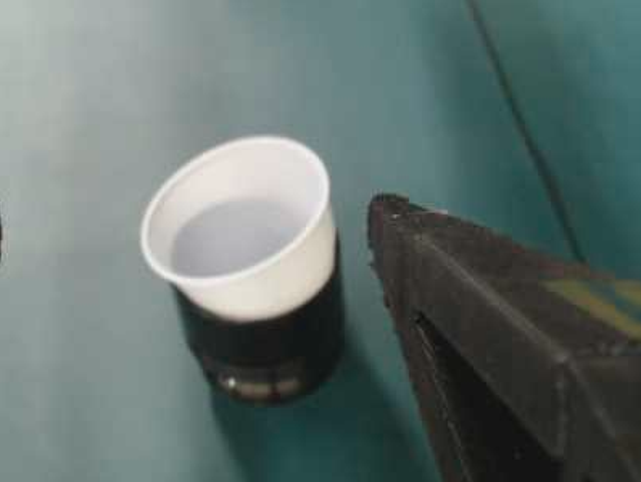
- Longest side of the cup — how long? Roughly is fine. Don't use digits.
- Eleven centimetres
- I'd like to know the width of the cup. Roughly is fine. Don't use digits.
- Seven centimetres
- For this image, determine the depth of the cup. Roughly is fine. Don't use digits.
- Forty-four centimetres
